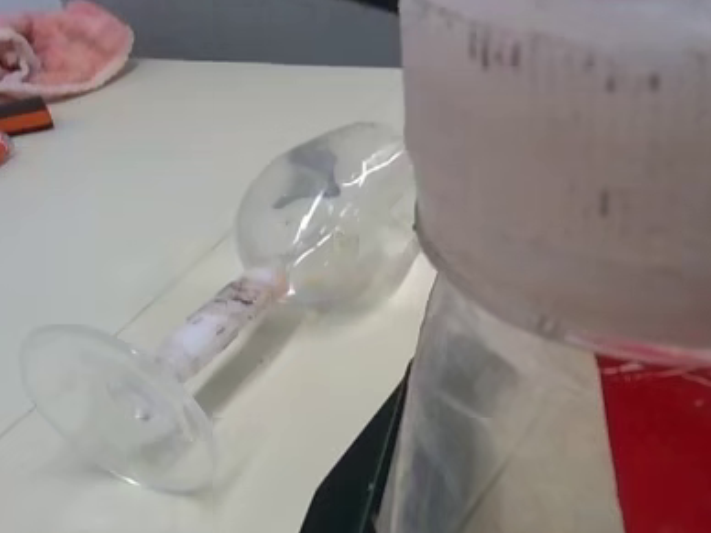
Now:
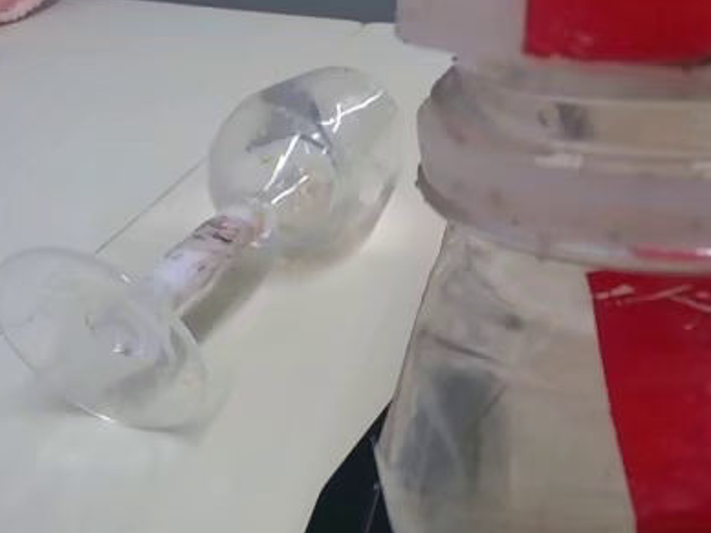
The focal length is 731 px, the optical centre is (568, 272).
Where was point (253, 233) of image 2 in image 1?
[275, 293]
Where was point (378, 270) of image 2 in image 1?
[401, 323]
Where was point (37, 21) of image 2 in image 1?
[115, 87]
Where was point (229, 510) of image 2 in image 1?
out of view
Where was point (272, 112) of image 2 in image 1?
[296, 173]
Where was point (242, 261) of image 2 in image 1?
[272, 316]
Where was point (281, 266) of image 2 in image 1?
[311, 319]
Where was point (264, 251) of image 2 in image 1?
[294, 306]
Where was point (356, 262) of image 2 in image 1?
[380, 316]
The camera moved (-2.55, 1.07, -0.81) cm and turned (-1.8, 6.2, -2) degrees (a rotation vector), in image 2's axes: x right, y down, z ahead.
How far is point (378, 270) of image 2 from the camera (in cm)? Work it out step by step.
Same point in image 1: (401, 323)
Lens distortion: small
With the camera's turn undone = (401, 323) rotated by (1.8, -6.2, 2) degrees = (314, 294)
Disparity in x = 314 - 378 = -64 px
Pixels from centre = 314 - 568 = -254 px
Depth = (focal length * move right - pixels from centre * move ahead) / disparity = (731 * (-2.55) - (-254) * (-0.81)) / (-64) = (-1864.05 - 205.74) / (-64) = -2069.79 / (-64) = 32.3 cm
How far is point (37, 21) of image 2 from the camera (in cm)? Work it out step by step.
Same point in image 1: (115, 87)
Lens distortion: too large to triangulate
Depth by eye: about 62.2 cm
